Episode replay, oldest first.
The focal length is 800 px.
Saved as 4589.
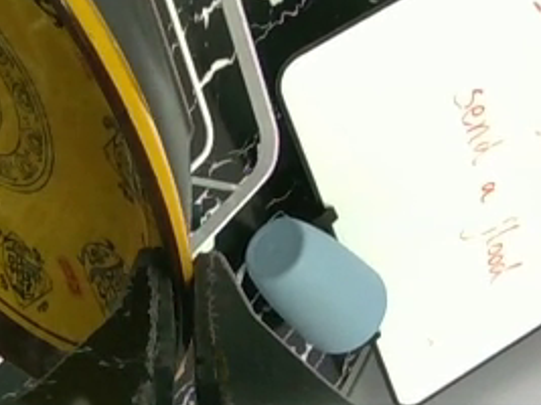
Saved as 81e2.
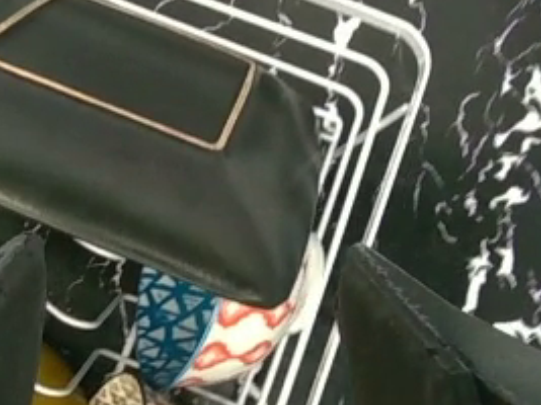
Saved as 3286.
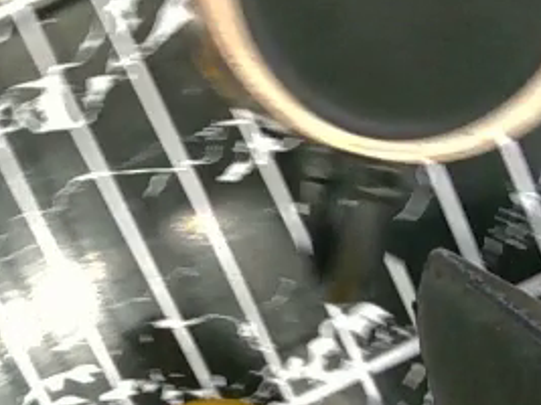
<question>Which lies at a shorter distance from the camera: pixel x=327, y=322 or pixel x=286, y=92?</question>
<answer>Pixel x=286, y=92.</answer>
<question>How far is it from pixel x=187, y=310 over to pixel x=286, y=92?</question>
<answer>16.8 centimeters.</answer>
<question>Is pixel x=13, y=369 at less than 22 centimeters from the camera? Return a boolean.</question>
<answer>False</answer>
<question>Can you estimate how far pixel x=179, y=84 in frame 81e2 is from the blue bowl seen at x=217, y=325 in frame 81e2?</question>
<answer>9.9 centimeters.</answer>
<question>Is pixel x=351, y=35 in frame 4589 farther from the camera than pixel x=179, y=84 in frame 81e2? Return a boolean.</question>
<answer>True</answer>
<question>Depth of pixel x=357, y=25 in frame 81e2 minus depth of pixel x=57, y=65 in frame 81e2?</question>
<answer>18.7 centimeters.</answer>
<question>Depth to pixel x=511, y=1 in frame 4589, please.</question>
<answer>62.3 centimeters.</answer>
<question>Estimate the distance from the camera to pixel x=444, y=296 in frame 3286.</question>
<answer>13.4 centimeters.</answer>
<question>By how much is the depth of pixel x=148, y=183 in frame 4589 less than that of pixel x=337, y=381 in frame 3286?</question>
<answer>22.8 centimeters.</answer>
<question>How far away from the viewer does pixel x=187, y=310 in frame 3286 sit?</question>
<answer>34.1 centimeters.</answer>
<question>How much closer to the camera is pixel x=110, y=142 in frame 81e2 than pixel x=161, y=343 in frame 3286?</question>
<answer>6.3 centimeters.</answer>
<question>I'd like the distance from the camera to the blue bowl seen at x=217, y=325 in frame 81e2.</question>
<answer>29.9 centimeters.</answer>
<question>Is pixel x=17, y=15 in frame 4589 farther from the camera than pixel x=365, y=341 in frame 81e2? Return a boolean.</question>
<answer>True</answer>
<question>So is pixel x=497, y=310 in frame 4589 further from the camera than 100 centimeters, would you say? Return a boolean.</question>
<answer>False</answer>
